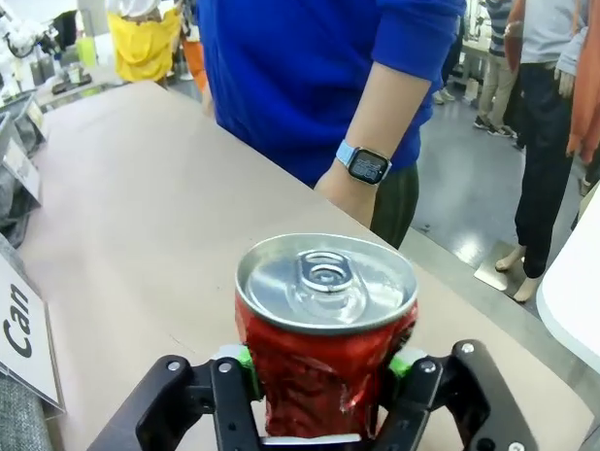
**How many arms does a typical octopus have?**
A typical octopus has eight arms.

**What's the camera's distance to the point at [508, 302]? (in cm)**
125.2 cm

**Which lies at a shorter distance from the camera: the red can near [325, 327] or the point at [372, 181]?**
the red can near [325, 327]

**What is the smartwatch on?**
The smartwatch is on the wrist of the person in the blue top.

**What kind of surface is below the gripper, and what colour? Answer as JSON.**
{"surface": "tabletop", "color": "beige"}

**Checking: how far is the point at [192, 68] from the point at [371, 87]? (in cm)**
264.6 cm

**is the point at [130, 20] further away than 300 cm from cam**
no

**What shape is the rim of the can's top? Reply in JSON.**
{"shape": "round"}

